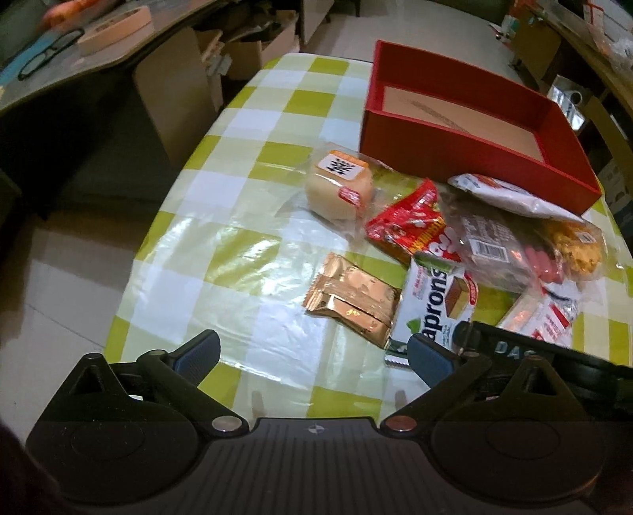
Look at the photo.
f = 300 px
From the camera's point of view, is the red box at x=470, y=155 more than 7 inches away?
Yes.
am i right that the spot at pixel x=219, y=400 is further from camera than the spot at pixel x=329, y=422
Yes.
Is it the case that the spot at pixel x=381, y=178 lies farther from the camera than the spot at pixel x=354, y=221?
Yes.
